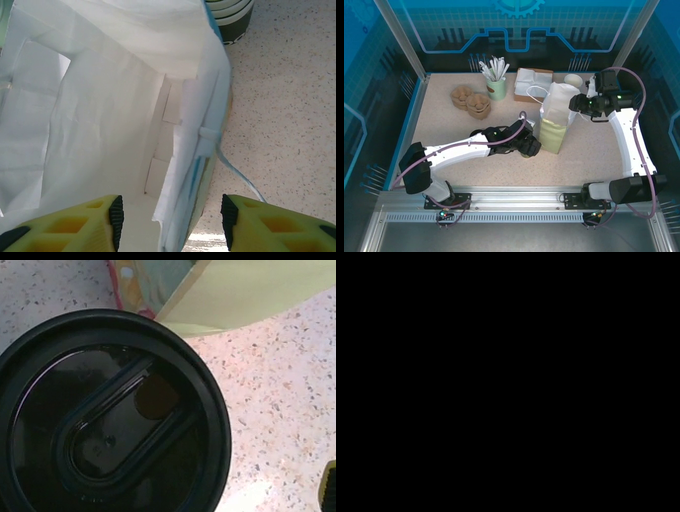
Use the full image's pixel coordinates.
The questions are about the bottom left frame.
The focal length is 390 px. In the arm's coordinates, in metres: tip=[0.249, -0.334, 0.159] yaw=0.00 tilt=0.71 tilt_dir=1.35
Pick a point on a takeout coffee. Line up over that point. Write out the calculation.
Takeout coffee: at (100, 442)
Spot straight below the gripper: (115, 467)
Error right in the image ≈ -0.005 m
Error up in the image ≈ 0.008 m
Image right, in the arm's axes = (cos(yaw), sin(yaw)) = (cos(0.00), sin(0.00)) = (1.000, 0.000)
Image up, in the arm's axes = (-sin(yaw), cos(yaw)) = (0.000, 1.000)
Move = error right × image right + error up × image up = -0.005 × (1.000, 0.000) + 0.008 × (0.000, 1.000) = (-0.005, 0.008) m
New position = tip + move = (0.249, -0.334) + (-0.005, 0.008) = (0.244, -0.326) m
Length of the move = √((-0.005)² + 0.008²) = 0.009 m
Lined up before the move (within 0.02 m)? 0.009 < 0.02, so yes
